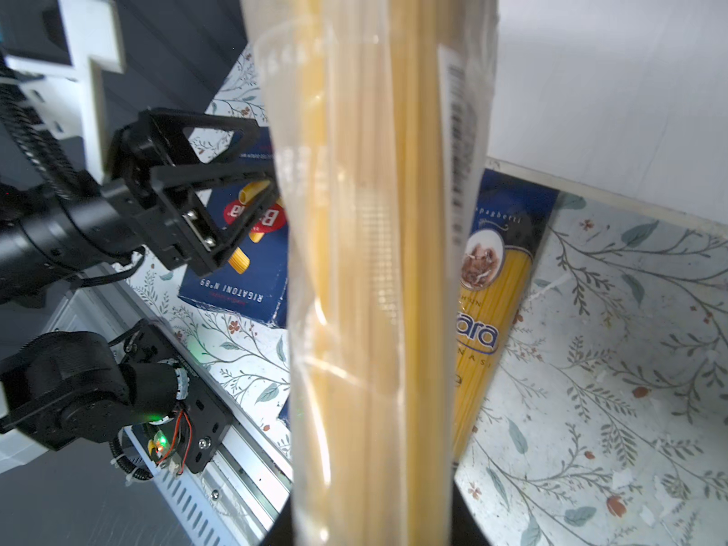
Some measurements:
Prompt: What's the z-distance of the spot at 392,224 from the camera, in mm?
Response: Along the camera's viewing axis, the spot at 392,224 is 52mm out.

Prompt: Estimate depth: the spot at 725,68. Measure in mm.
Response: The camera sees the spot at 725,68 at a depth of 201mm.

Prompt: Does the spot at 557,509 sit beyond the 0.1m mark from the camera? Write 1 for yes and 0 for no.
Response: 1

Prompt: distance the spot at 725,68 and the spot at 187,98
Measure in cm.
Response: The real-world distance between the spot at 725,68 and the spot at 187,98 is approximately 68cm.

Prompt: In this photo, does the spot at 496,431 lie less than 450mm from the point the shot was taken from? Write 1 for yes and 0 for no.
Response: 1

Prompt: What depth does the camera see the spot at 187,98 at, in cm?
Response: The spot at 187,98 has a depth from the camera of 54cm.

